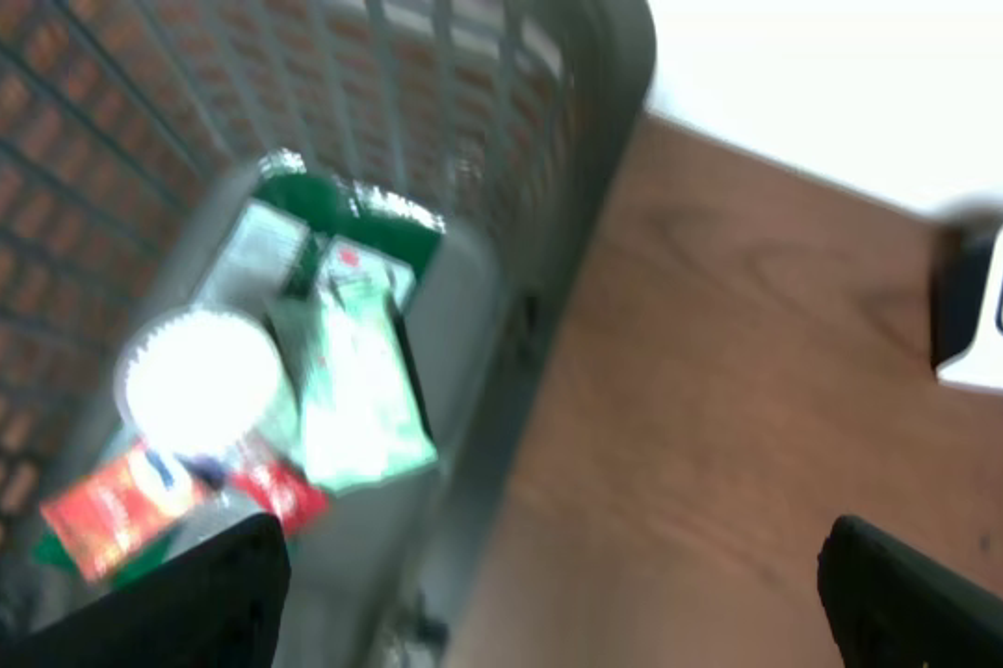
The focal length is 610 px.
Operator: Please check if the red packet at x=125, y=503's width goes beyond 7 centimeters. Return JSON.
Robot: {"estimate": false}
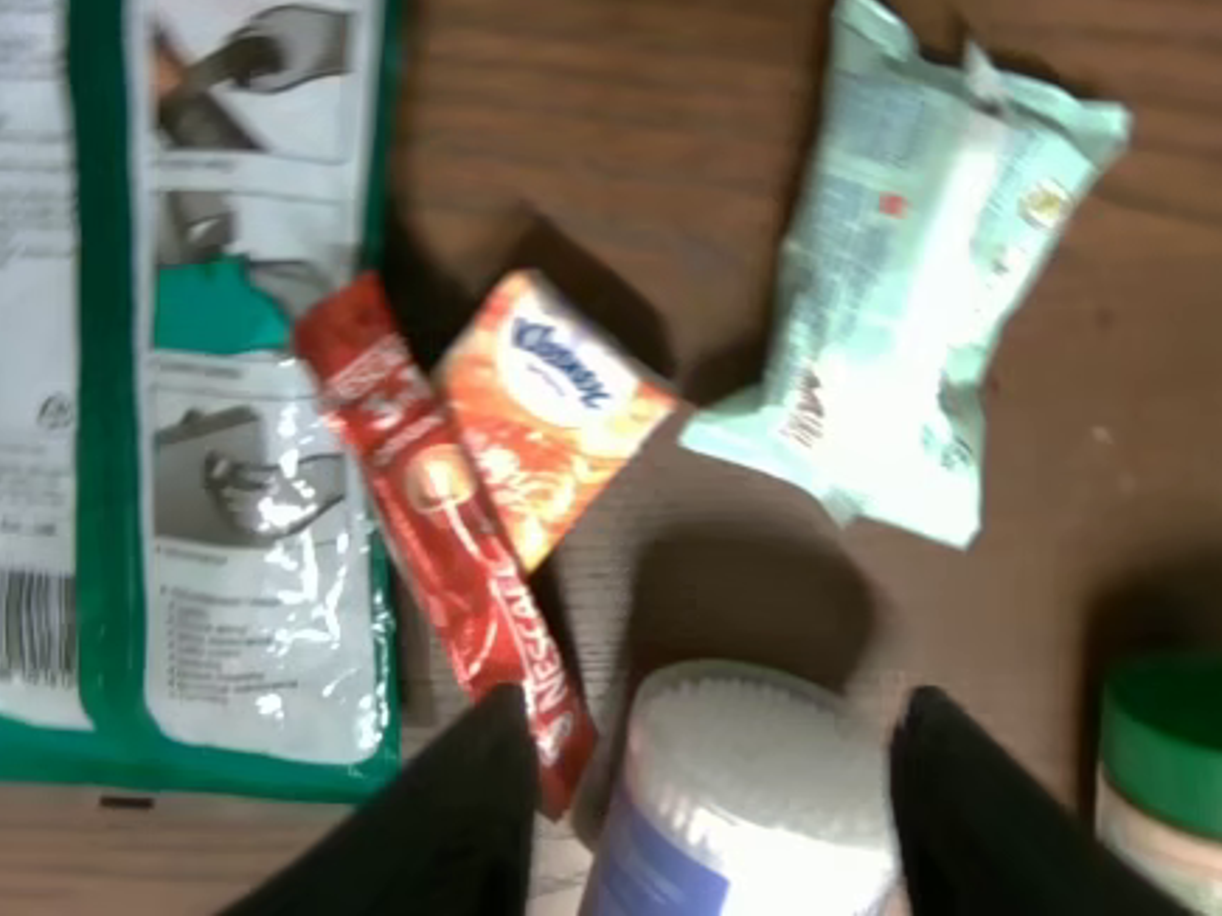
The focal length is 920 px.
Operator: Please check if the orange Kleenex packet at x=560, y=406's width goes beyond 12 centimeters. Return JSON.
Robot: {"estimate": false}
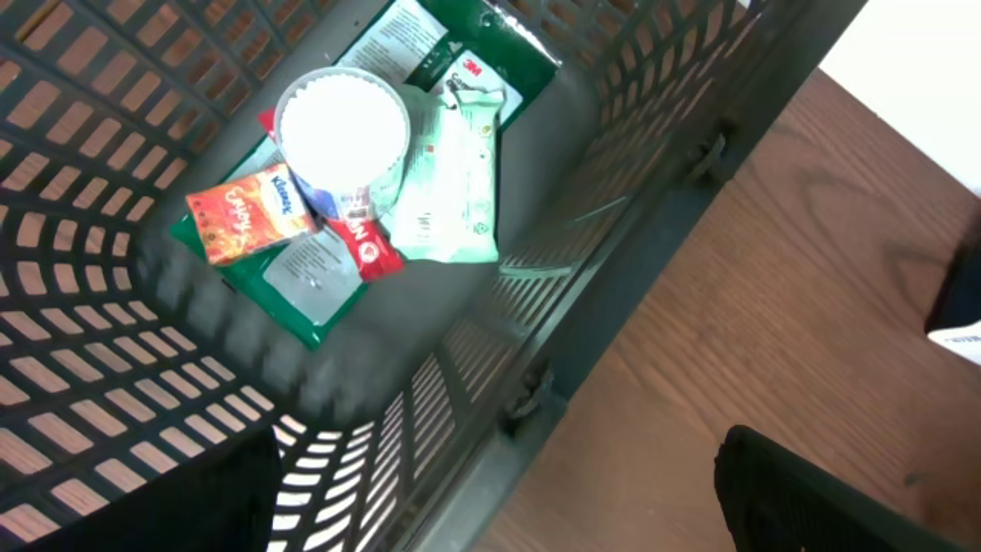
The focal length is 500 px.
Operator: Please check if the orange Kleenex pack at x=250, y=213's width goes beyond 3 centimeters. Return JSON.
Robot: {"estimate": true}
